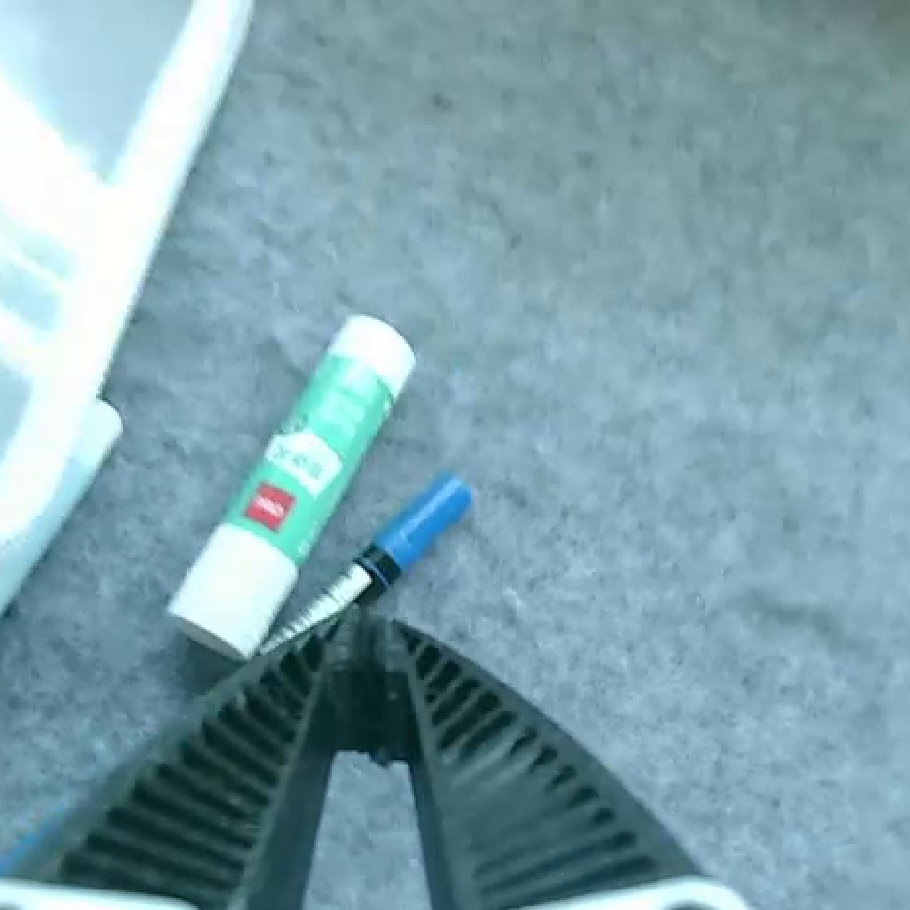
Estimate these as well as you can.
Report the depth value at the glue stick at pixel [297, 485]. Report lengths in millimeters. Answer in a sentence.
From where the picture was taken, the glue stick at pixel [297, 485] is about 184 mm away.
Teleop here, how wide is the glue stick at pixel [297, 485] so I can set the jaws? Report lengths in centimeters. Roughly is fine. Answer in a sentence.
The span of the glue stick at pixel [297, 485] from edge to edge is 2 cm.
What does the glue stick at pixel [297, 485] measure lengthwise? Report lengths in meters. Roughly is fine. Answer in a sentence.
The longest measurement of the glue stick at pixel [297, 485] is around 0.08 m.
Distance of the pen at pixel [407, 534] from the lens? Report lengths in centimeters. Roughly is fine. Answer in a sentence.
The estimated depth of the pen at pixel [407, 534] from the camera is 19 cm.
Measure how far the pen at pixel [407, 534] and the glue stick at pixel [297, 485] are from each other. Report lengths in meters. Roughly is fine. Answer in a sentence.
Going straight from the pen at pixel [407, 534] to the glue stick at pixel [297, 485] covers 0.03 m.
